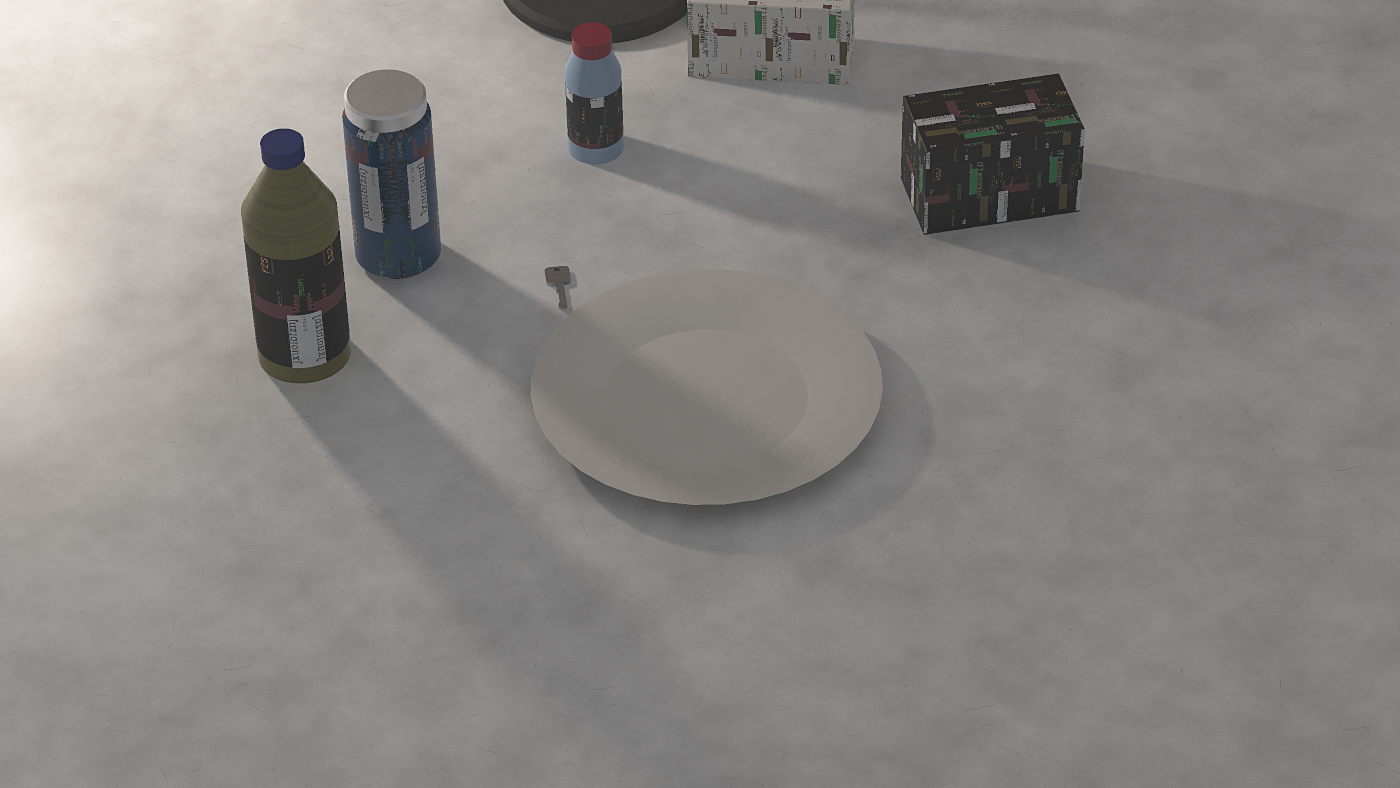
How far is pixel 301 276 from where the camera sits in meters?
2.756

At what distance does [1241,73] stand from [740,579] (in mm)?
683

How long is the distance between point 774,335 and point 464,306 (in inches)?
9.09

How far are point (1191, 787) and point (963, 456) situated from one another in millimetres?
339

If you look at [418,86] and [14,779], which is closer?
[14,779]

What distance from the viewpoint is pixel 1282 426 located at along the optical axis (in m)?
2.775

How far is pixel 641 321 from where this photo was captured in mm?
2853

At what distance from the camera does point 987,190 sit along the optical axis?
292.0cm

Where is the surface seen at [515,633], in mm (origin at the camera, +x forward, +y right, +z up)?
(2634, -124, -161)

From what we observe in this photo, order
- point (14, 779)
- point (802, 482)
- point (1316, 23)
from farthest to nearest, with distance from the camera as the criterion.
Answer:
point (1316, 23), point (802, 482), point (14, 779)

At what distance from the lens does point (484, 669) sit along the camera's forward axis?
102.74 inches

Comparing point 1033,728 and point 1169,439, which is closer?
point 1033,728

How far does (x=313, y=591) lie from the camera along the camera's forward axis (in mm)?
2666

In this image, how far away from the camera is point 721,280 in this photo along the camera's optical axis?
287.8cm

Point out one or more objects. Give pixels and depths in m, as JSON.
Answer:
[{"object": "bottle", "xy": [594, 96], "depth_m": 2.960}]

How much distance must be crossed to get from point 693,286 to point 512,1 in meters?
0.379

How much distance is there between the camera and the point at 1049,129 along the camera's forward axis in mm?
2899

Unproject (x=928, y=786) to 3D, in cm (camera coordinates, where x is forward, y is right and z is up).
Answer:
(252.7, 14.7, -25.2)
